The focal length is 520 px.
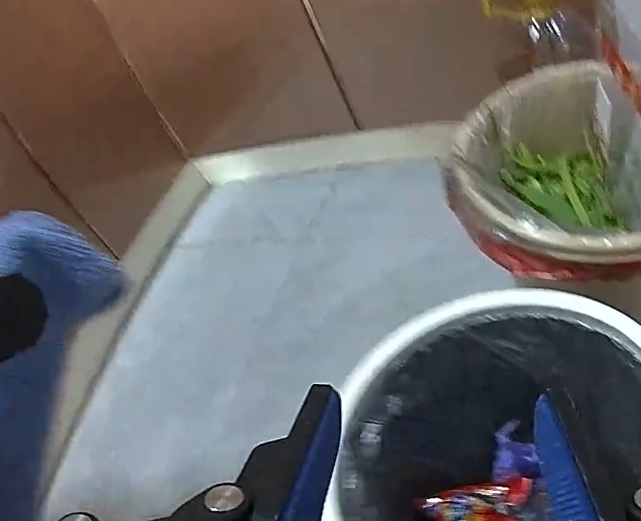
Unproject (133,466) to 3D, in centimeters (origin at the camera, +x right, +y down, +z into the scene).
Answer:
(-31.8, 32.5, 76.1)

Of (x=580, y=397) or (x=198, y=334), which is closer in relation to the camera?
(x=580, y=397)

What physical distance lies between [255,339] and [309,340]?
0.337 ft

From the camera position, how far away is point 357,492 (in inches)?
12.90

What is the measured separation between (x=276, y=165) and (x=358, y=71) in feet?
1.04

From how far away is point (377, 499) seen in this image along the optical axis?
13.41 inches

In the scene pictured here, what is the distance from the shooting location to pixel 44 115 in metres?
0.84

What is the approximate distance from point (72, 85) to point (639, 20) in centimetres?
94.4

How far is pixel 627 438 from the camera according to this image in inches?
13.01

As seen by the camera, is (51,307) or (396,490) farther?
(396,490)

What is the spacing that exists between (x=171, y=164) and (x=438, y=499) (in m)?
0.96

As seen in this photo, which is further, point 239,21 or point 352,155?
point 352,155

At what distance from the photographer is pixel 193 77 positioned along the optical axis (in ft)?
3.18

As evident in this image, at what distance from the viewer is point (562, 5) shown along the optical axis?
53.3 cm

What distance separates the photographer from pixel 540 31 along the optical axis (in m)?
0.56

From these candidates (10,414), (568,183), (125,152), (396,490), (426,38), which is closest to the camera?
(10,414)

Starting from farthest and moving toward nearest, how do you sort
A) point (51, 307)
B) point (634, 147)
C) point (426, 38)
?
point (426, 38), point (634, 147), point (51, 307)

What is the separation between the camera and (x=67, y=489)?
0.79m

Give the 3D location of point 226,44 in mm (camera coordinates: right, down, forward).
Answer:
(-186, -386, 881)

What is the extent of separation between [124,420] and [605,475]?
0.90 metres

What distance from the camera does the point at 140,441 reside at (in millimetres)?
793

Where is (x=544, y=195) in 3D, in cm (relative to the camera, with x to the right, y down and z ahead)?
(21.0, -6.3, 45.6)

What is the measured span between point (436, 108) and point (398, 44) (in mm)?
134
